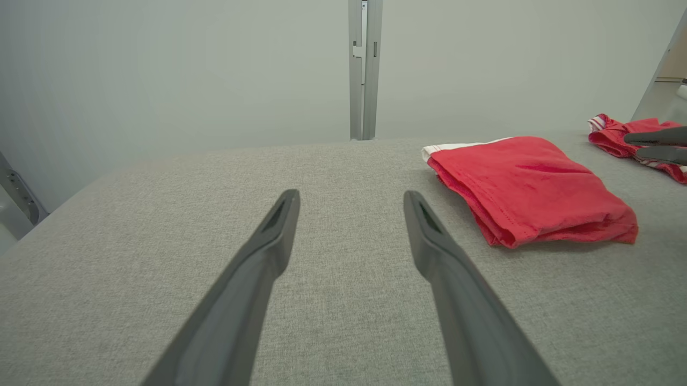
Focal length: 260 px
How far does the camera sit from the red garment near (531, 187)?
Estimated at 0.249 meters.
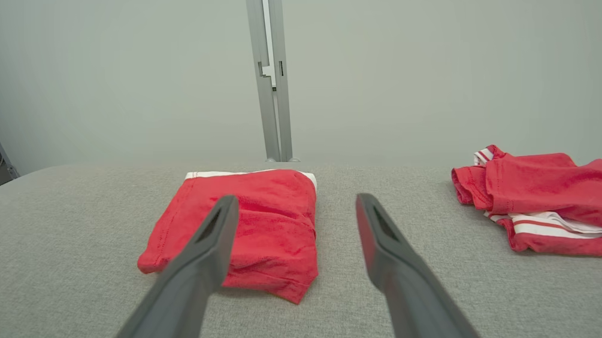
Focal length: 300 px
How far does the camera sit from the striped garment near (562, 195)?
Estimated at 0.315 meters.
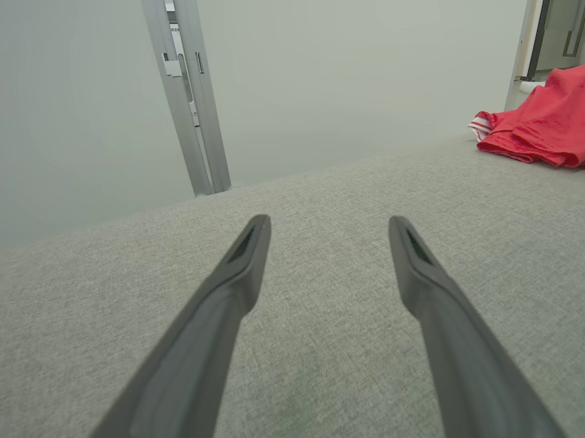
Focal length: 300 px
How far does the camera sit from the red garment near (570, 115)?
Estimated at 0.309 meters.
